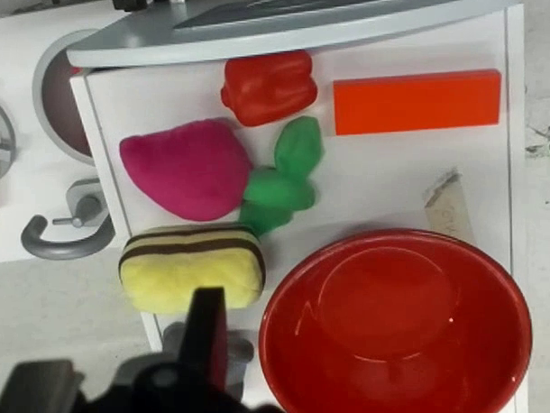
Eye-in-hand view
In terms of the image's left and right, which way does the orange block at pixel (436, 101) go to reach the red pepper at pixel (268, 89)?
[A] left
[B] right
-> [A] left
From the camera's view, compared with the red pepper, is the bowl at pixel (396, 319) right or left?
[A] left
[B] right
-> [B] right
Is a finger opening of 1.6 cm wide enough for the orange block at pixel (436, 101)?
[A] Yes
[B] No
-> [B] No
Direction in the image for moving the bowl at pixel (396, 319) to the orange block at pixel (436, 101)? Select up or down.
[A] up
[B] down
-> [A] up
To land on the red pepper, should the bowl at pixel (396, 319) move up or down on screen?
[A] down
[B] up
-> [B] up
